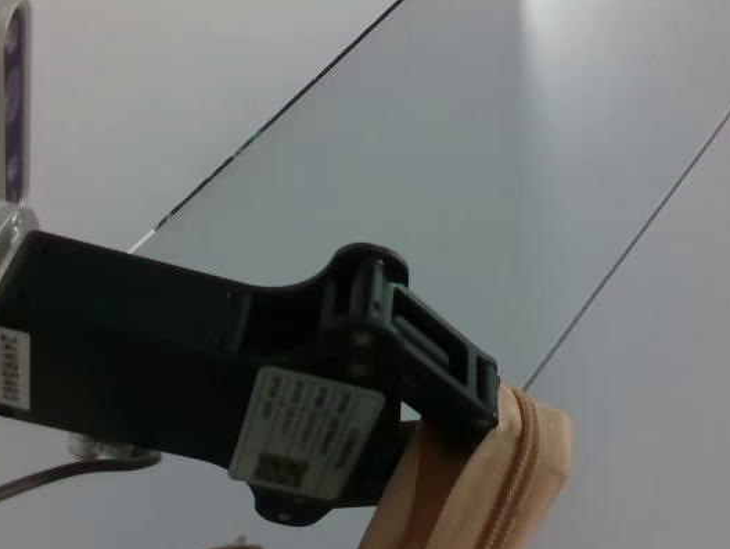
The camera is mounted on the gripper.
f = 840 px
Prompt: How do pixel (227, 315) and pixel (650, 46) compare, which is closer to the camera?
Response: pixel (227, 315)

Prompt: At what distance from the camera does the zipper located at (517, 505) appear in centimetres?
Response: 20.6 centimeters

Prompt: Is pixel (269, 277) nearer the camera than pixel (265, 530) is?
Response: no

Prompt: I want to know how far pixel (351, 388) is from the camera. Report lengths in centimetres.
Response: 20.8 centimeters

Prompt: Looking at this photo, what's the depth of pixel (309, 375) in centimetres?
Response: 20.7 centimeters

